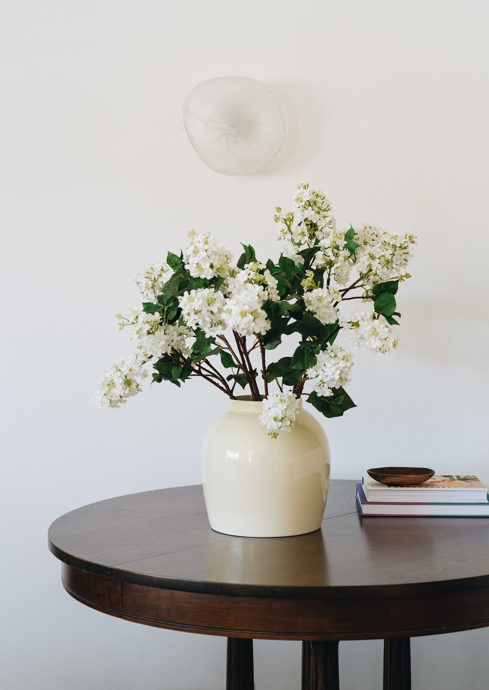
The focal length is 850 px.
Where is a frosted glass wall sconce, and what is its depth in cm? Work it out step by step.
Pixel: (234, 124)
Edge pixels: (194, 88), (272, 158)
Size in the image = √((272 - 194)² + (158 - 88)²) = 105 px
Actual size ≈ 26.3 cm
Distance from the camera = focal length × actual size / size in the image = 850 × 26.3 / 105 = 212.9 cm
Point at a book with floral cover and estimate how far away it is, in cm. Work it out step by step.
Pixel: (428, 490)
Edge pixels: (363, 490), (486, 489)
Size in the image = √((486 - 363)² + (490 - 489)²) = 123 px
Actual size ≈ 25.1 cm
Distance from the camera = focal length × actual size / size in the image = 850 × 25.1 / 123 = 173.5 cm
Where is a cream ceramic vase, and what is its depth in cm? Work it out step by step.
Pixel: (264, 474)
Edge pixels: (212, 424), (319, 526)
Size in the image = √((319 - 212)² + (526 - 424)²) = 148 px
Actual size ≈ 27.5 cm
Distance from the camera = focal length × actual size / size in the image = 850 × 27.5 / 148 = 157.9 cm
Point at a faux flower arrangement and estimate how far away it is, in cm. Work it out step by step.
Pixel: (267, 312)
Edge pixels: (98, 384), (405, 270)
Size in the image = √((405 - 98)² + (384 - 270)²) = 327 px
Actual size ≈ 59.4 cm
Distance from the camera = focal length × actual size / size in the image = 850 × 59.4 / 327 = 154.4 cm
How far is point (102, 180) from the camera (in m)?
2.24
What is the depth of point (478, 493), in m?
1.72
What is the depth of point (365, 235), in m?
1.64
